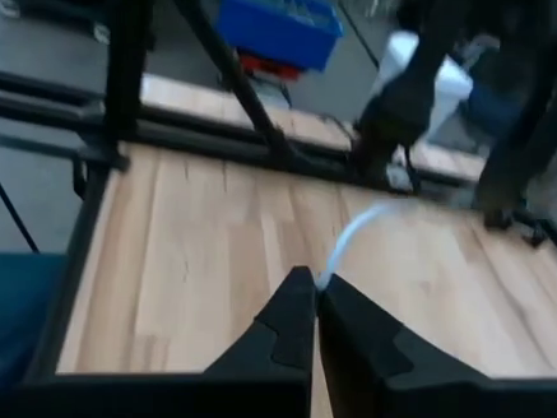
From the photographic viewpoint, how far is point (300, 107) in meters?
2.31

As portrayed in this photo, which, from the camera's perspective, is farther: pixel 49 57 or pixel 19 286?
pixel 49 57

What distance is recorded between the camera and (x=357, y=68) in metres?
3.04

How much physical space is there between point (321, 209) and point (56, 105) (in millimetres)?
375

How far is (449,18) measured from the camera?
484mm

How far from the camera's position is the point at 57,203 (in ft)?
4.45

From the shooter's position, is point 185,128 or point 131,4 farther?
point 185,128

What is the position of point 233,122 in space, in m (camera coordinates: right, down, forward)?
(-0.066, -0.127, 0.613)

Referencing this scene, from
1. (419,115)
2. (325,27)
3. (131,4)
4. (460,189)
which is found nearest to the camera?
(131,4)

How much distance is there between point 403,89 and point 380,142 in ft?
0.28

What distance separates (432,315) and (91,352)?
1.224 feet

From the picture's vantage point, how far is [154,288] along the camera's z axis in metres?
0.39

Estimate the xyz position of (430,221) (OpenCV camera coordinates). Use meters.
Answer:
(0.232, 0.019, 0.633)

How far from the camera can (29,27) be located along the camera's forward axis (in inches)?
79.79

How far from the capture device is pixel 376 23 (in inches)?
162.09

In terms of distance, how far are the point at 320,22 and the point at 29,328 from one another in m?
1.80

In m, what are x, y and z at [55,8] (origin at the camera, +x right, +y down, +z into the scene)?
(-1.126, -1.011, 2.075)

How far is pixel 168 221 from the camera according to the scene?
0.46 metres

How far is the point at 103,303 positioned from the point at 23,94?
1.075 ft

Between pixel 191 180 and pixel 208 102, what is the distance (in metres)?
0.19

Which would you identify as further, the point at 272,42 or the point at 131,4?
the point at 272,42

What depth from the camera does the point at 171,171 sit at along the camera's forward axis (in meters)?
0.52

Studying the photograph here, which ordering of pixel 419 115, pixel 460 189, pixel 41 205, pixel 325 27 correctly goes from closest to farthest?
pixel 419 115 < pixel 460 189 < pixel 41 205 < pixel 325 27
